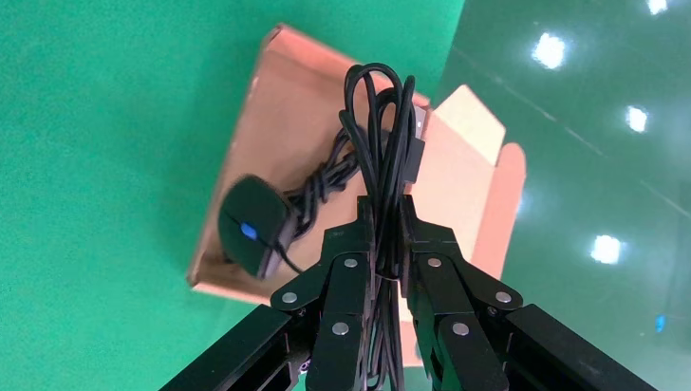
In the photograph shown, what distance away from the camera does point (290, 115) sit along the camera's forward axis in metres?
0.420

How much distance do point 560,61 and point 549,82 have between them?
44 mm

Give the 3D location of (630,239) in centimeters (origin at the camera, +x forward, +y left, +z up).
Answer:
(73.1, -52.2, -8.1)

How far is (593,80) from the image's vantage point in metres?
0.663

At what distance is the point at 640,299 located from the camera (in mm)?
752

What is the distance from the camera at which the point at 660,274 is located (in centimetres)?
78.1

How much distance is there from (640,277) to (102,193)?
0.872 m

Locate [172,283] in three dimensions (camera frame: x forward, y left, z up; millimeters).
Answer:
(375, 155, -79)

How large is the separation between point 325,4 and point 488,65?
0.244m

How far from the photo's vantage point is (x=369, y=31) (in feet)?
1.505

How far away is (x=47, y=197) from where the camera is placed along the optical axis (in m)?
0.332

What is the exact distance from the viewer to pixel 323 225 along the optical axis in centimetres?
43.8

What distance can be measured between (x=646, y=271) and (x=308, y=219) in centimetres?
71.3

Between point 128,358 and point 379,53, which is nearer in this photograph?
point 128,358

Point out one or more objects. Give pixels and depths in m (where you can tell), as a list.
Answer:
- mouse (256,224)
- box (289,89): 0.418 m

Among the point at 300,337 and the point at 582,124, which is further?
the point at 582,124

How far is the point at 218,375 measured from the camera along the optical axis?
79 mm

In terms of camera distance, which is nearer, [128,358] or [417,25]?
[128,358]
